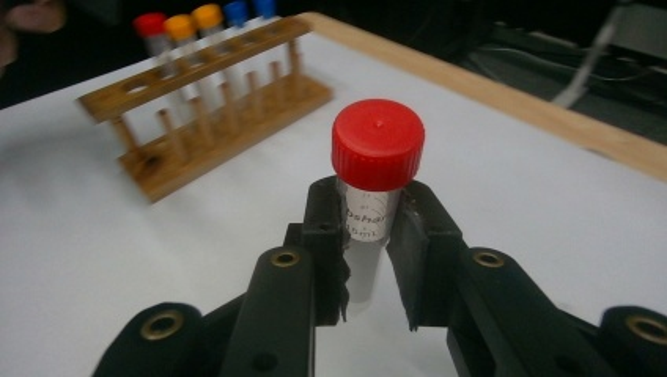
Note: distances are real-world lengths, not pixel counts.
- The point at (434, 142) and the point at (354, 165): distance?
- Just about 32 cm.
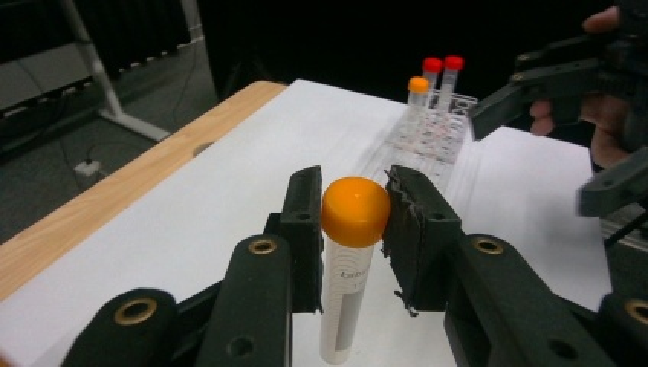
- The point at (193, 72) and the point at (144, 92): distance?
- Just about 35 cm.
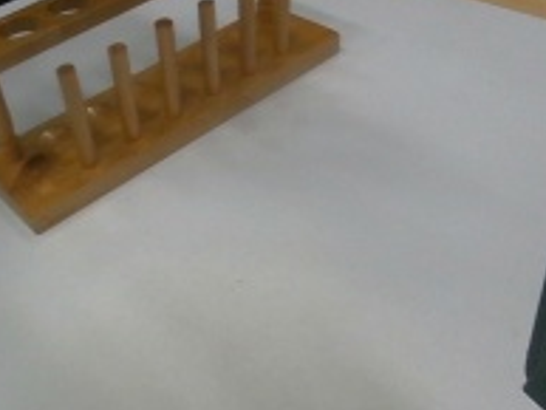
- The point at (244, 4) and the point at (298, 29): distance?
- Just about 8 cm.
